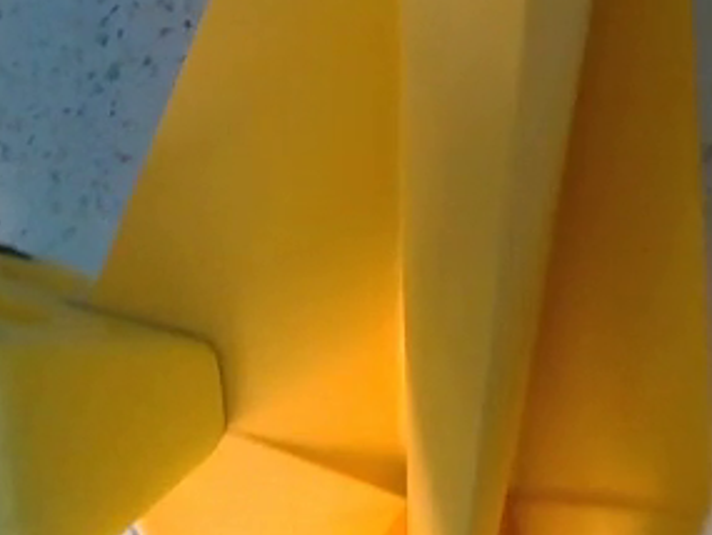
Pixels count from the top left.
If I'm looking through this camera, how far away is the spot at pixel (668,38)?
12.1 centimetres.
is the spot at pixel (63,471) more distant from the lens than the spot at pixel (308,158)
No
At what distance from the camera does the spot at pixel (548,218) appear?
Roughly 11.7 centimetres from the viewpoint.
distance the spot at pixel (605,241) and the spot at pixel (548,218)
It comes to 1.0 centimetres.
